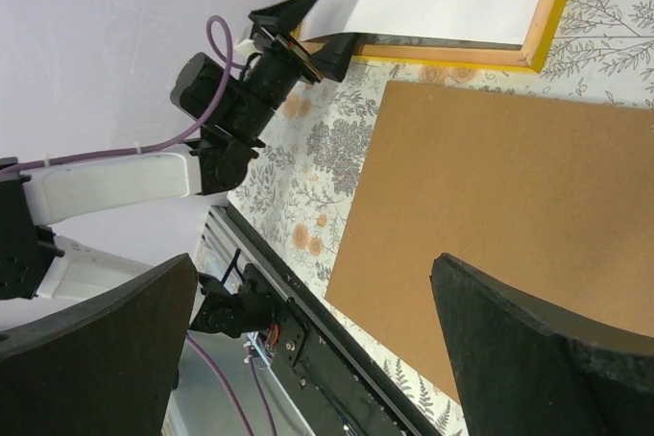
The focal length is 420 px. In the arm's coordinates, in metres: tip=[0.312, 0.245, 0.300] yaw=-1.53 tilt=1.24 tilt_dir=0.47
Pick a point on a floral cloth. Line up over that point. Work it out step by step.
Floral cloth: at (635, 46)
Where the gripper would land: (599, 267)
Offset right in the image ≈ 0.042 m
Offset up in the image ≈ 0.172 m
Image right, in the arm's axes = (cos(yaw), sin(yaw)) = (cos(-1.53), sin(-1.53)) = (0.041, -0.999)
Image up, in the arm's axes = (-sin(yaw), cos(yaw)) = (0.999, 0.041)
Move = offset right · image right + offset up · image up = 0.042 · (0.041, -0.999) + 0.172 · (0.999, 0.041) = (0.174, -0.035) m
Goal = tip + move = (0.312, 0.245) + (0.174, -0.035) = (0.486, 0.210) m
Length of the move = √(0.174² + (-0.035)²) = 0.177 m
Lined up already (within 0.02 m)? 0.177 ≥ 0.02, so no
